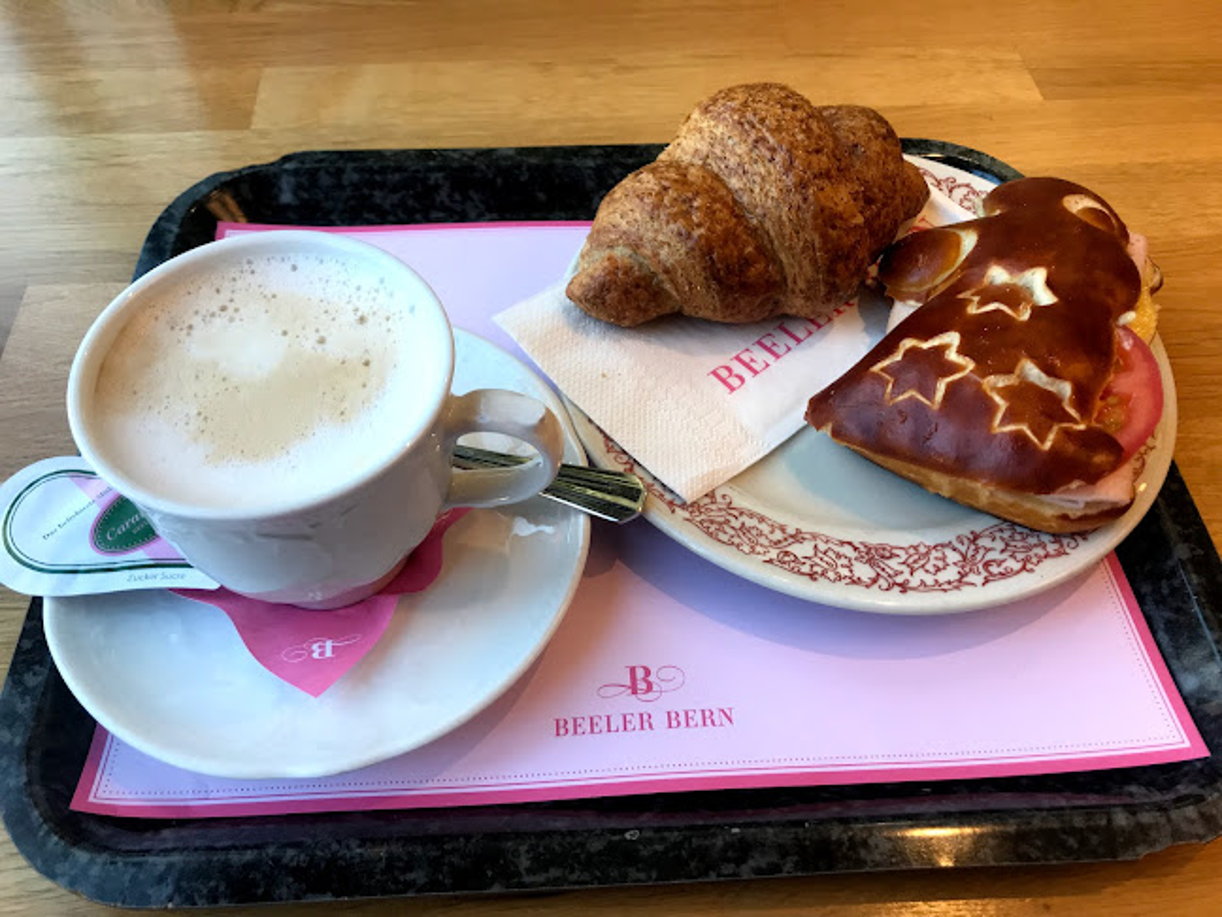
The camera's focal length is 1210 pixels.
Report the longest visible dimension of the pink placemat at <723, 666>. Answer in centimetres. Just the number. 33.3
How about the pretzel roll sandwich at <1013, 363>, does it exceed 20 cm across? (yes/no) No.
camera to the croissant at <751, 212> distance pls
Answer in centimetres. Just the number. 44.8
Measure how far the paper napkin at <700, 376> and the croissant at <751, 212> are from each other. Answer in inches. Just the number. 2.5
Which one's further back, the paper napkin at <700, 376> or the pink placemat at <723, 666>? paper napkin
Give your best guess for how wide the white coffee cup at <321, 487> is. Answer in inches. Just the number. 3.8
